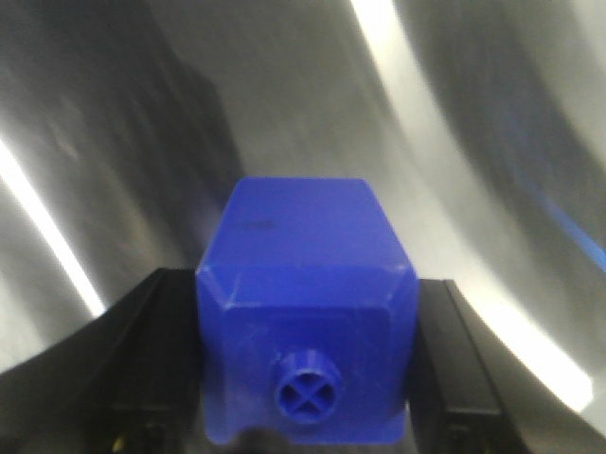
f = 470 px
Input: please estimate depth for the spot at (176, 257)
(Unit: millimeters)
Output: Around 196 millimeters.
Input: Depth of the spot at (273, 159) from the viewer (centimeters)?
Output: Close to 20.8 centimeters.
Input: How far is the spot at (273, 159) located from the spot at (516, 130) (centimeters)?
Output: About 12.6 centimeters apart.
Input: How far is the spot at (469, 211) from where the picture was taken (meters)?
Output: It's 0.228 meters away.
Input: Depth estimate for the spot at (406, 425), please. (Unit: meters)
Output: 0.107 meters, roughly.
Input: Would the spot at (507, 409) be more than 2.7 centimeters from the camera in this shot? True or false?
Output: true
